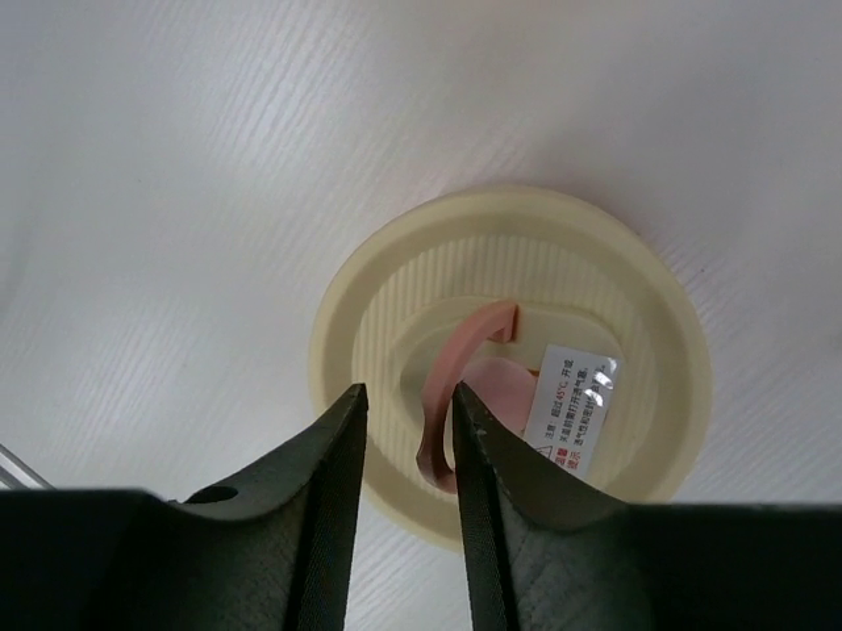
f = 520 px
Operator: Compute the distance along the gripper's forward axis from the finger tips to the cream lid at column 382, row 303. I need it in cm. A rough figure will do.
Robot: Roughly 4 centimetres.
